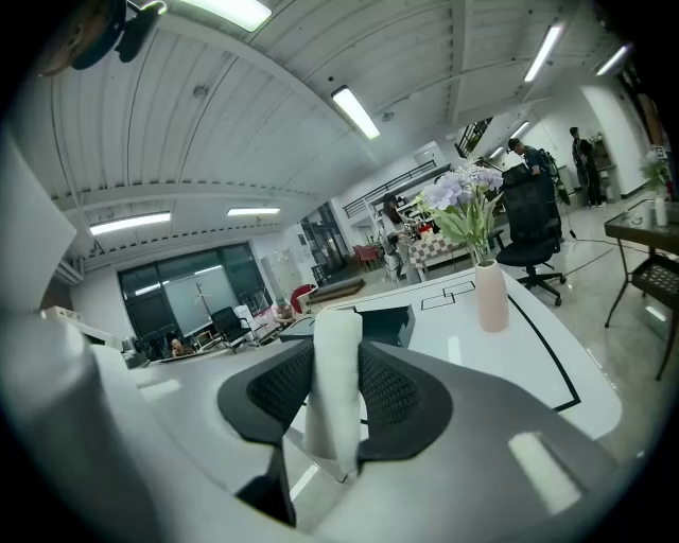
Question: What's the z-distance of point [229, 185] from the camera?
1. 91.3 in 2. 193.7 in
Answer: 1

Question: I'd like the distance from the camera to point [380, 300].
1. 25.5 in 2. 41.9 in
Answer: 1

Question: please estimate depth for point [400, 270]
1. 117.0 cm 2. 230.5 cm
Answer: 2

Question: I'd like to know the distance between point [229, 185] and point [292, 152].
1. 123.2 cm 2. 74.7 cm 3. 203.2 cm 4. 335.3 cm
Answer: 1

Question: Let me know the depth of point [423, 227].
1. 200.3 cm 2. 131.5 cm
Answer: 1

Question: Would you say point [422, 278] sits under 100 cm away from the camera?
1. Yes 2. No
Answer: 2

